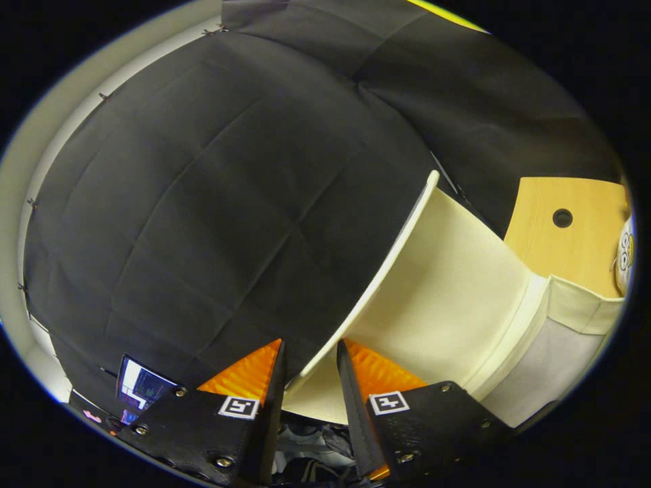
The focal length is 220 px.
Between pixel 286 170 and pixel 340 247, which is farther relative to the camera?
pixel 340 247

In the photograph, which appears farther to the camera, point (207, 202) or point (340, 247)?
point (340, 247)

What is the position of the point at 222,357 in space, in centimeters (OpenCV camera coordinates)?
(-35.8, 45.8, 62.5)

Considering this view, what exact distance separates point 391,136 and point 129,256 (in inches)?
38.35

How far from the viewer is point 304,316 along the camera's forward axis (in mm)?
709

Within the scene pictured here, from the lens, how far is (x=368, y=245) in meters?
0.726

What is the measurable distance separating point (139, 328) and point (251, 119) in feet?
2.925

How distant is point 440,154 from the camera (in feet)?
2.270

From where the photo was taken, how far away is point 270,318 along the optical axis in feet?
2.203

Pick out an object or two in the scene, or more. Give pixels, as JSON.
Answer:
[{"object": "worktop", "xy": [561, 240]}, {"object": "box", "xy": [559, 340]}, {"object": "small lit screen", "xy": [140, 387]}]

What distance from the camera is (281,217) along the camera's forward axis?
25.43 inches

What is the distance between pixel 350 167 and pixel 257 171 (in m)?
0.286

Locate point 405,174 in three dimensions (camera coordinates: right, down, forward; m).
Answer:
(0.277, -0.273, 0.696)

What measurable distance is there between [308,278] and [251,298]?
0.636 feet

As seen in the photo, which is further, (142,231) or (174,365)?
(174,365)

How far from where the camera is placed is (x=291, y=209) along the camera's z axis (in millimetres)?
652

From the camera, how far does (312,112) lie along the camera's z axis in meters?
0.598

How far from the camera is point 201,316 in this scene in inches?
23.30
